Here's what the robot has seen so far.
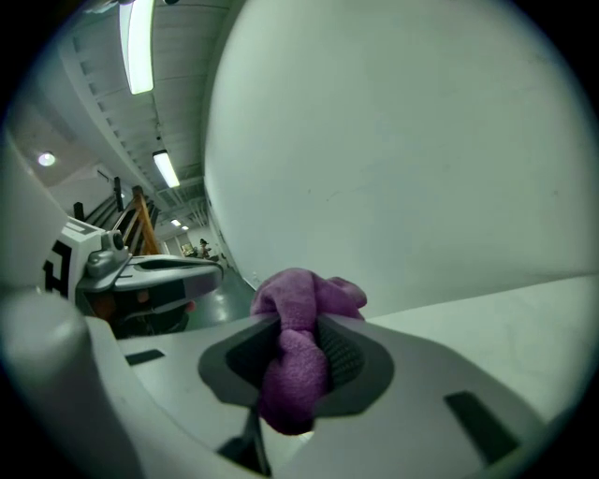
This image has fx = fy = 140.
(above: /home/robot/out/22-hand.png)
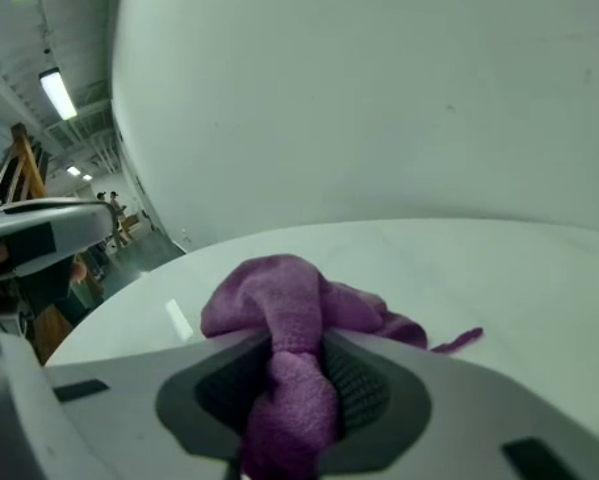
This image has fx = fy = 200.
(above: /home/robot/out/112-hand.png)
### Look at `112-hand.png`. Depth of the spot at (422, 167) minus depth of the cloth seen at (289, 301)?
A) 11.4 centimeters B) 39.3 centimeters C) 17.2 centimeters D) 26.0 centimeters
A

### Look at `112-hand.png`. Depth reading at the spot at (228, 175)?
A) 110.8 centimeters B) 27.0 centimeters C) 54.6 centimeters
C

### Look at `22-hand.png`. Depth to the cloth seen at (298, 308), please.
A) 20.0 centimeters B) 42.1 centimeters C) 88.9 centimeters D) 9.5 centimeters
D

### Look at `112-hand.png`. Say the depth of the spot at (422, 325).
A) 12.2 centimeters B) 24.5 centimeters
A

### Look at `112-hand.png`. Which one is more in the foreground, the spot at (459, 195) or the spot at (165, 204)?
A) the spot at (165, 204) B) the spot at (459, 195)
B

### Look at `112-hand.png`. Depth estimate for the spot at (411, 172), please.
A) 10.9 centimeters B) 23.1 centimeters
B

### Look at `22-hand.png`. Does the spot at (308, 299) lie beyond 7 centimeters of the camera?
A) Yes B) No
A

